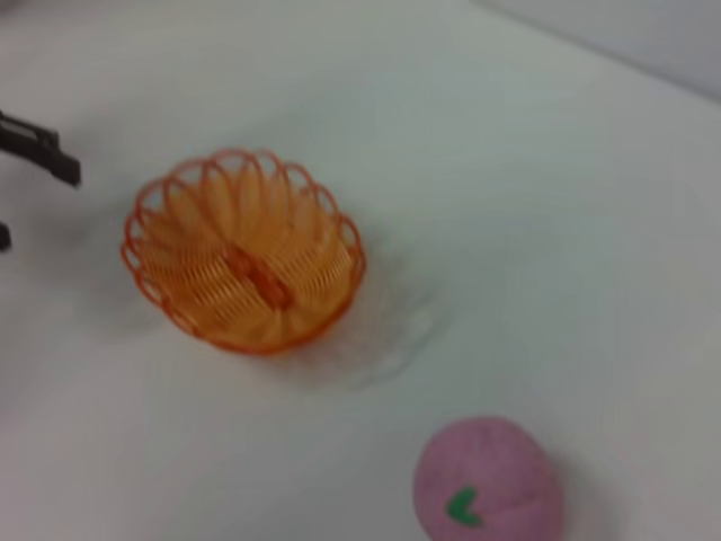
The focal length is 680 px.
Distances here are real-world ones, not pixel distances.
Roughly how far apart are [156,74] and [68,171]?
21.9 cm

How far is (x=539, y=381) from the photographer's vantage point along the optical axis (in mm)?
361

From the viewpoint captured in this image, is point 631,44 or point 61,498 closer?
point 61,498

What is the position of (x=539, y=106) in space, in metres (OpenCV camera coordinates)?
(0.127, -0.123, 0.507)

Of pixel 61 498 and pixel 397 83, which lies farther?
pixel 397 83

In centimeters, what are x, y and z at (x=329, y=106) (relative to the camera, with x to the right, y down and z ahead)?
(-3.1, -13.6, 56.0)

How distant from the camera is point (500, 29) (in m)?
0.574

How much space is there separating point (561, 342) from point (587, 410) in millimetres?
43

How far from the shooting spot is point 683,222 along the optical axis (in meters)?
0.411

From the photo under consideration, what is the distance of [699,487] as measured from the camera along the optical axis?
0.312 metres

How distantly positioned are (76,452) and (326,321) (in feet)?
0.530

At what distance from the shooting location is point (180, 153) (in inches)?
21.91

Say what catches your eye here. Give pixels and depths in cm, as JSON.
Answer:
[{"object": "peach", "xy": [487, 488], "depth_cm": 28.1}, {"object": "basket", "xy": [193, 306], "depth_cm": 40.8}]

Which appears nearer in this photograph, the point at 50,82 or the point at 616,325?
the point at 616,325

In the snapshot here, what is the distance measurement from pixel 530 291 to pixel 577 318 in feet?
0.104

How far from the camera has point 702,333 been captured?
14.27 inches

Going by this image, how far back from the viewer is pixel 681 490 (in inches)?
12.32

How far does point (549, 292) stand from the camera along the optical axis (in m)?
0.397
